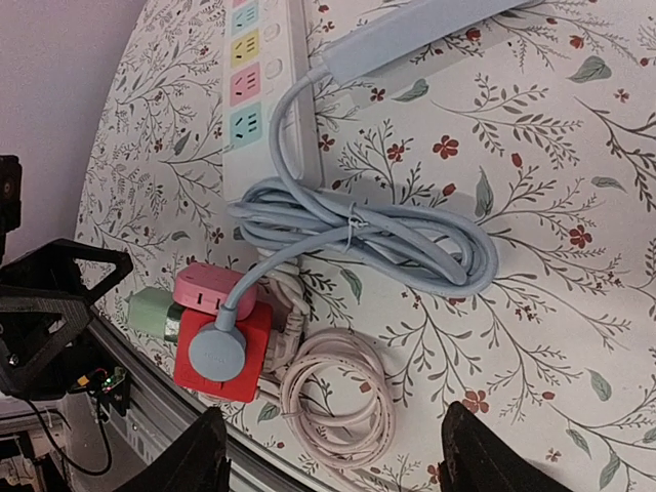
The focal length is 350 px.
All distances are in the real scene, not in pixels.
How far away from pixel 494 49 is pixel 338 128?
0.437 feet

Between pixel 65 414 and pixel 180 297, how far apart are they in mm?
654

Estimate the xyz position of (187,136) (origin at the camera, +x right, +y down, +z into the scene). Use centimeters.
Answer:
(-15.6, -11.8, 35.0)

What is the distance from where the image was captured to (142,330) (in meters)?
0.22

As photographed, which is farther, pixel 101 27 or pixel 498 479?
pixel 101 27

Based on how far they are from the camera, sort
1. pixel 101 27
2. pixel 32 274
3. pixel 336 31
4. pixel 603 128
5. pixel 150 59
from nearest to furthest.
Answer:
pixel 603 128, pixel 32 274, pixel 336 31, pixel 150 59, pixel 101 27

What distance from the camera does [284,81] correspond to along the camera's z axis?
9.84 inches

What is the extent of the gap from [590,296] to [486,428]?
15.2 centimetres

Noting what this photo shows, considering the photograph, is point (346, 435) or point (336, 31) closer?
point (346, 435)

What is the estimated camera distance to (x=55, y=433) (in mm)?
535

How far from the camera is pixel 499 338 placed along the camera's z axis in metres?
0.20

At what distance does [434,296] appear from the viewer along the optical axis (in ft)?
0.71

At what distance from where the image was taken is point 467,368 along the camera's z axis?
0.20 m

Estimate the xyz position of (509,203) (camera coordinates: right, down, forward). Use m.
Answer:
(0.112, -0.025, 0.197)

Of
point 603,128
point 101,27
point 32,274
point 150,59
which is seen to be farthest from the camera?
point 101,27

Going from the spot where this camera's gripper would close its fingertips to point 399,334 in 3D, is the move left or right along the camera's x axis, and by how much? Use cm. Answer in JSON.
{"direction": "right", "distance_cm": 4.6}

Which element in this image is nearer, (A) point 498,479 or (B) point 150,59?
(A) point 498,479

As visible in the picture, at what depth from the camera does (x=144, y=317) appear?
22.1 cm

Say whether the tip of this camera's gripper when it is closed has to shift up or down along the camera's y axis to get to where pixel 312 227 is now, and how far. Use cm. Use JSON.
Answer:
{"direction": "up", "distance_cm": 6.3}

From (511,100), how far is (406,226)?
0.379 feet

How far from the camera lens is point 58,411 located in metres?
0.54

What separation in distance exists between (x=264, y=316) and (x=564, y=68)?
0.27 meters

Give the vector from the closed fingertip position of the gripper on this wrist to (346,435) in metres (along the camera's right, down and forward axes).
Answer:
(0.012, 0.093, 0.146)

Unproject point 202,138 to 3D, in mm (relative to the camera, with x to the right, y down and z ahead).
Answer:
(-132, -110, 337)

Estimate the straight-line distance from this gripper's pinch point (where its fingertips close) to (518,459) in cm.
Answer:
5.3

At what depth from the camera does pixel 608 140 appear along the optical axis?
0.542ft

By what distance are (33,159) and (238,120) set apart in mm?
456
